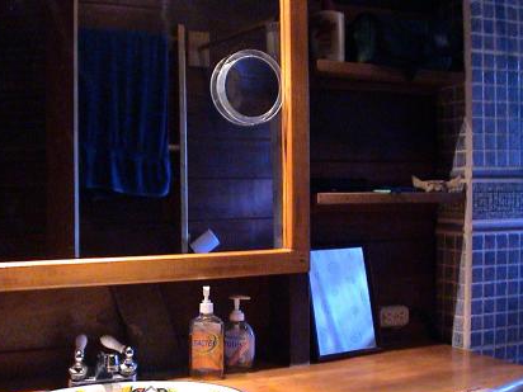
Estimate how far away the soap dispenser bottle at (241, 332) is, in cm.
160.4
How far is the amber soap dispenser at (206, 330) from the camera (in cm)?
155.2
